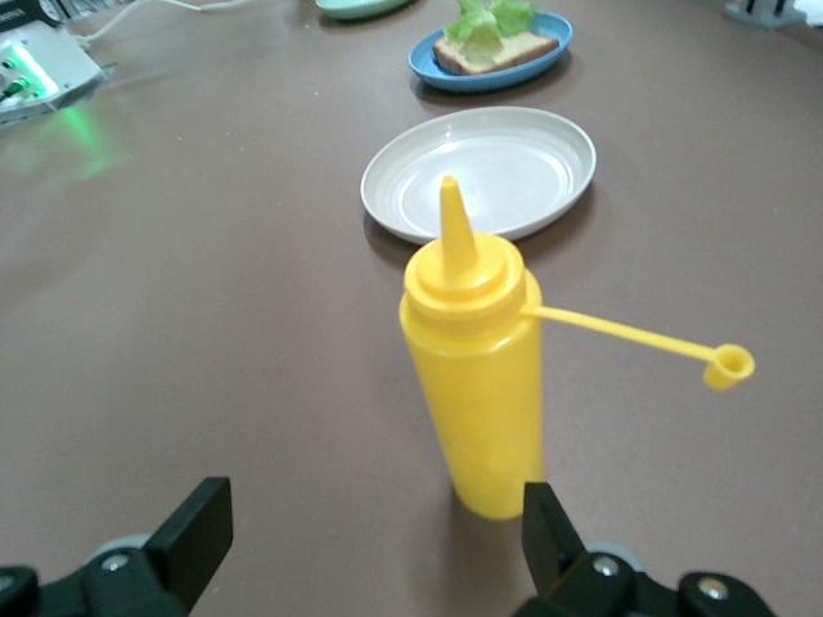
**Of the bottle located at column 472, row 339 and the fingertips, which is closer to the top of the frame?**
the bottle located at column 472, row 339

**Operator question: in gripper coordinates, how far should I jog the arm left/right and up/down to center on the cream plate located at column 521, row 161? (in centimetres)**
right 11.0; up 16.0

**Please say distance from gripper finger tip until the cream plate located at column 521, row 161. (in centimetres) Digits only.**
36.0

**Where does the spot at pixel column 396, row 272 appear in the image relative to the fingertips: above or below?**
above

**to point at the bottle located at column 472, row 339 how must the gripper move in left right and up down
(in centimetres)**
right 2.8; up 5.2

